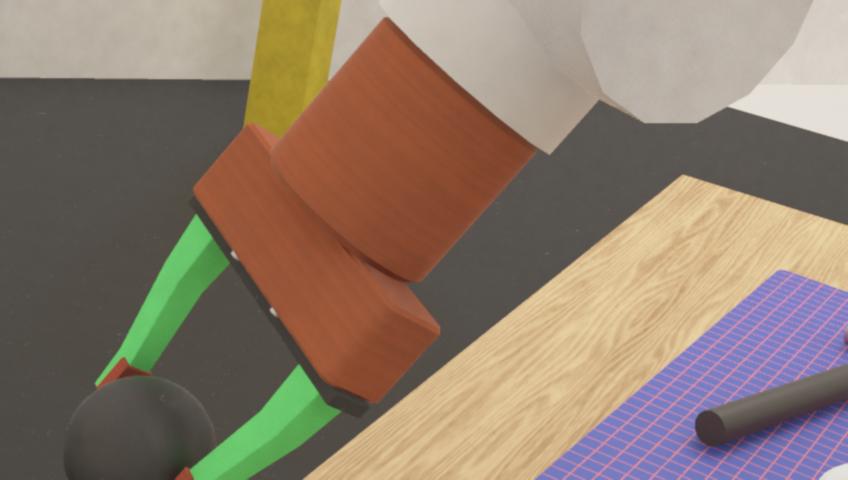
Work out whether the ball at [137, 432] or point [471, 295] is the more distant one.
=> point [471, 295]
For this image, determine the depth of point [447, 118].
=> 0.515 m
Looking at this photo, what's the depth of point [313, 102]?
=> 0.544 m
